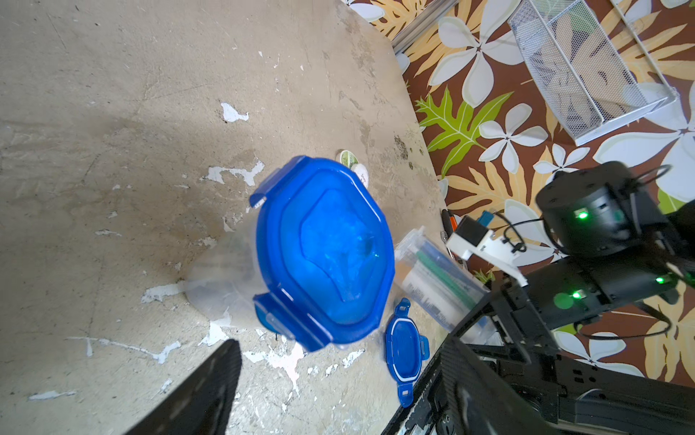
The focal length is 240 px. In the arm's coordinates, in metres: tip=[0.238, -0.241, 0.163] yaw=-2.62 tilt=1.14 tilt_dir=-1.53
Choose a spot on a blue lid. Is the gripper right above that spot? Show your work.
Blue lid: pixel (324, 243)
Spot straight below the gripper: (336, 353)
Offset right in the image ≈ -0.010 m
Offset up in the image ≈ 0.040 m
Image right, in the arm's axes = (cos(yaw), sin(yaw)) = (cos(-2.62), sin(-2.62)) = (-0.867, -0.498)
Image up, in the arm's axes = (-sin(yaw), cos(yaw)) = (0.498, -0.867)
Move = offset right × image right + offset up × image up = -0.010 × (-0.867, -0.498) + 0.040 × (0.498, -0.867) = (0.029, -0.030) m
Goal = tip + move = (0.238, -0.241) + (0.029, -0.030) = (0.267, -0.271) m
Distance to move = √(0.029² + (-0.030)²) = 0.042 m
Lined up (within 0.02 m)? 0.042 ≥ 0.02, so no
